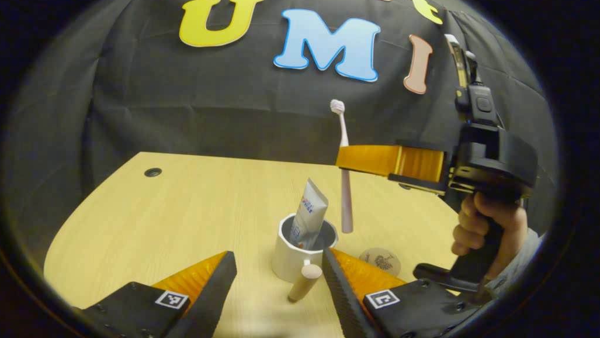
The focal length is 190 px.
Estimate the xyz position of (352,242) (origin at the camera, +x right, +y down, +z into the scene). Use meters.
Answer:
(0.116, 0.177, 0.364)

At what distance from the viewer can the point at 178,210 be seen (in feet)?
1.098

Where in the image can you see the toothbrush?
(345, 188)

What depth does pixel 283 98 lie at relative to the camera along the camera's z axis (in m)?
0.624

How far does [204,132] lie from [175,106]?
17.3 cm

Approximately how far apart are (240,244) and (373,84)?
735mm

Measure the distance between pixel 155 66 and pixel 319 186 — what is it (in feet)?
2.666

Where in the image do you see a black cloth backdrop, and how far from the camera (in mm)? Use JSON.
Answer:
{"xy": [199, 100], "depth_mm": 582}

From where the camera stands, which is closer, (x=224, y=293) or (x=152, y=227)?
(x=224, y=293)

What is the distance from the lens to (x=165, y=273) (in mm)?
193

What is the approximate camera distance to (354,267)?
0.359 ft

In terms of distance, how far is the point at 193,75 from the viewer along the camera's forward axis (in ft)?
1.737

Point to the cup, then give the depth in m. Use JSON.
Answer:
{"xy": [295, 255], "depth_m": 0.213}

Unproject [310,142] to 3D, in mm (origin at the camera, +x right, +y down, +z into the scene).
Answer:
(41, -116, 712)

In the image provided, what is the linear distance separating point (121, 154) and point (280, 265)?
904 millimetres

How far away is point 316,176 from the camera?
2.033 feet

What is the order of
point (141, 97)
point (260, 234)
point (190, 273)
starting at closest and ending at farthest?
point (190, 273) → point (260, 234) → point (141, 97)

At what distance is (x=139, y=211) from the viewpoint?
292mm

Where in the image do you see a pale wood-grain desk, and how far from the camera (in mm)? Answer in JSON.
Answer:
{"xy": [170, 217], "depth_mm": 308}

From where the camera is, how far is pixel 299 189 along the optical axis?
1.737ft

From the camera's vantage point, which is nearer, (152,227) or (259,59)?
(152,227)
